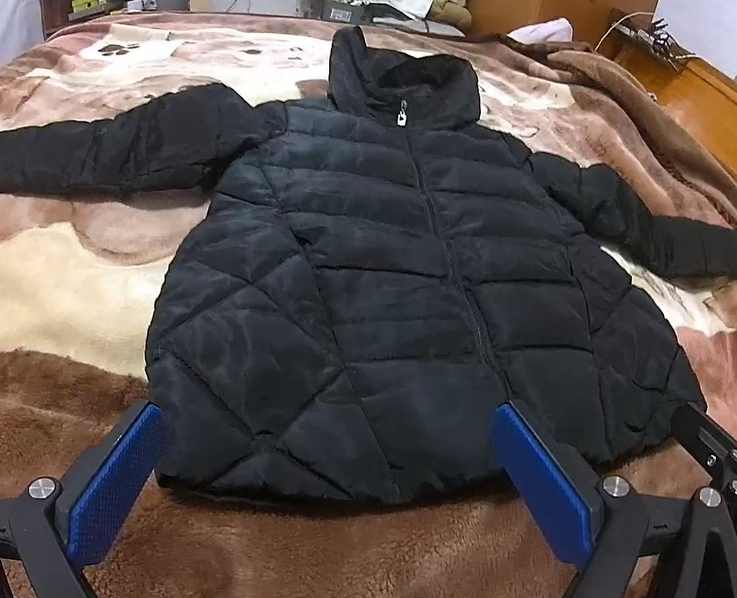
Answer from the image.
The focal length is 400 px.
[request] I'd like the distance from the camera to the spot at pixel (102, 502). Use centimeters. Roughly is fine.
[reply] Roughly 7 cm
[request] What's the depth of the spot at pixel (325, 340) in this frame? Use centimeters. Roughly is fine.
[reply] Roughly 30 cm
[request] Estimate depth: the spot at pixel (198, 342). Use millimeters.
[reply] Roughly 253 mm
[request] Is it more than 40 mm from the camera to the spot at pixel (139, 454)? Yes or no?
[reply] Yes
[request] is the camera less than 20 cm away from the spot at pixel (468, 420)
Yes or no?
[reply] No
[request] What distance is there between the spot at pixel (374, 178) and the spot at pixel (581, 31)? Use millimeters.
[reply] Roughly 1335 mm
